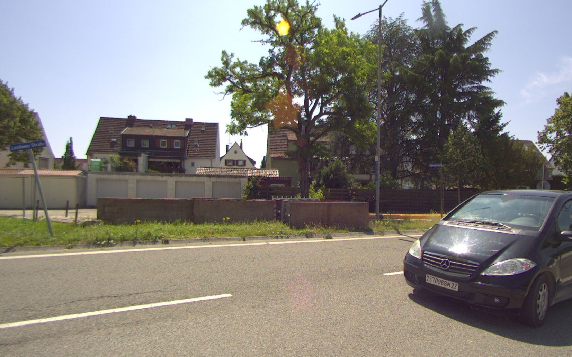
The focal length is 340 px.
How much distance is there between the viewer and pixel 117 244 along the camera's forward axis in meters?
8.09

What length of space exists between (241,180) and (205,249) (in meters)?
21.7

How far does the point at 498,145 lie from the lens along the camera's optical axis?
2873cm

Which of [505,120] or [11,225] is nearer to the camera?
[11,225]

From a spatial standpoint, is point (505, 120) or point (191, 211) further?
point (505, 120)

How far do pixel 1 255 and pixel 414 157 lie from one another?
35.6m

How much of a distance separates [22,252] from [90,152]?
44.7 meters

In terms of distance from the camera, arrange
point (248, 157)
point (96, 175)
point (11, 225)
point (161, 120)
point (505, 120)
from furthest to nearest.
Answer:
point (248, 157) → point (161, 120) → point (505, 120) → point (96, 175) → point (11, 225)

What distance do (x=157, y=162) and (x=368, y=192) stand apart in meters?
29.9

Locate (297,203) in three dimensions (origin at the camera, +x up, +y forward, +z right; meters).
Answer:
(-0.84, 11.59, 0.39)

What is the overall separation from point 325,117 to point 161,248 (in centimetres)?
1431

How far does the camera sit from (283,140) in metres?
50.6

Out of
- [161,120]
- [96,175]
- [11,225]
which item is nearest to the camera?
[11,225]

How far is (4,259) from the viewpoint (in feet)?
21.2

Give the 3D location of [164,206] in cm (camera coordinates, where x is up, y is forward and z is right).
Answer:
(-93, 1206, -419)

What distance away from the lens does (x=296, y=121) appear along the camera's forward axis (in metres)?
23.0

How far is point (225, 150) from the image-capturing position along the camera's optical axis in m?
75.7

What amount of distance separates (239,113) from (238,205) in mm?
8100

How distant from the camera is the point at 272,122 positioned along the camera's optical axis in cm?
1976

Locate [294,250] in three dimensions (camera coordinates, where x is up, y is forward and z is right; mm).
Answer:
(-1594, 7825, 208)

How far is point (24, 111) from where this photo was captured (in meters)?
19.1

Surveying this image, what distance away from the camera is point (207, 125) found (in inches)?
2046

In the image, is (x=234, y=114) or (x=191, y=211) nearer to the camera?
(x=191, y=211)
